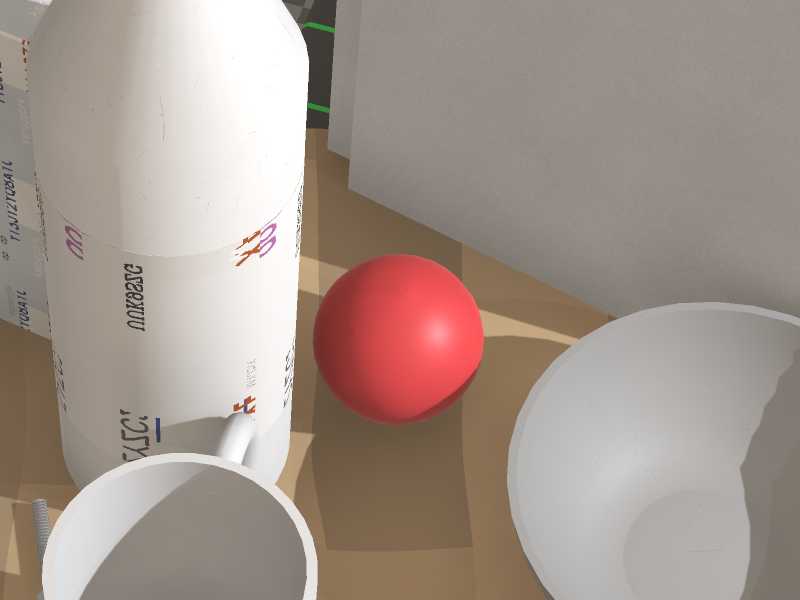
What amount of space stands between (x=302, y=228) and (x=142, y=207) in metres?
0.217

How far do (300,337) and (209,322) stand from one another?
5.61 inches

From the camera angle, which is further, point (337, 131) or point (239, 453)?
point (337, 131)

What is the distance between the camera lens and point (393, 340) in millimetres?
741

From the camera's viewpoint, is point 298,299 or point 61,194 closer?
point 61,194

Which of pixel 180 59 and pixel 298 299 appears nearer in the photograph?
pixel 180 59

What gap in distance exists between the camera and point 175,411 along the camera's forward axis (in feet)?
2.278

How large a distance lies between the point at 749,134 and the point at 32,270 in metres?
0.238

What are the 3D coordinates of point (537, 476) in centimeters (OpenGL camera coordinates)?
(4.4, -5.6, -74.0)

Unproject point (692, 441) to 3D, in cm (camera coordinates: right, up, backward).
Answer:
(9.8, -4.7, -77.6)

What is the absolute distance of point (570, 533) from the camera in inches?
29.48

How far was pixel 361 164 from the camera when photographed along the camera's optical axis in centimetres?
82.7

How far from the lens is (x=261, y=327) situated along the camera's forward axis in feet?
2.229

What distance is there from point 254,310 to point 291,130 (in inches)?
2.73

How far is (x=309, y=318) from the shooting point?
80.7cm

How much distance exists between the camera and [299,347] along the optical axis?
79.9 centimetres

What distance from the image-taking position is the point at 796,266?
74.7cm
